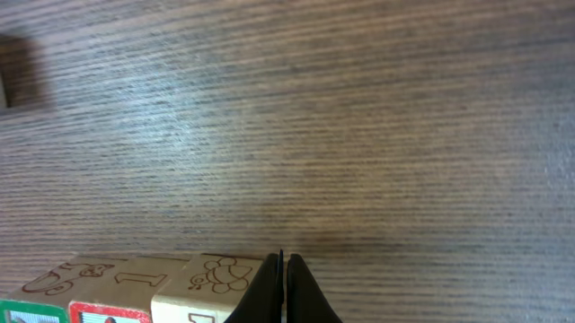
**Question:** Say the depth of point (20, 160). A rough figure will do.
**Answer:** 12 centimetres

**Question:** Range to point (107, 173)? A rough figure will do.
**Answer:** 12 centimetres

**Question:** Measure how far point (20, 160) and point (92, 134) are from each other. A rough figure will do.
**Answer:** 4 centimetres

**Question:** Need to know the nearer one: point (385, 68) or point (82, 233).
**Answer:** point (385, 68)

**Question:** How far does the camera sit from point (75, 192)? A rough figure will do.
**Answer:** 12 centimetres

